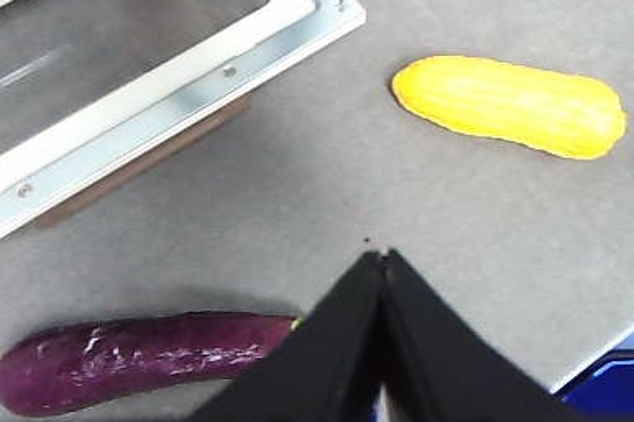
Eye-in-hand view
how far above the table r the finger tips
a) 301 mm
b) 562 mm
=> a)
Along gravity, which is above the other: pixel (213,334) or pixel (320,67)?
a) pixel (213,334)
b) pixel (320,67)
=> a)
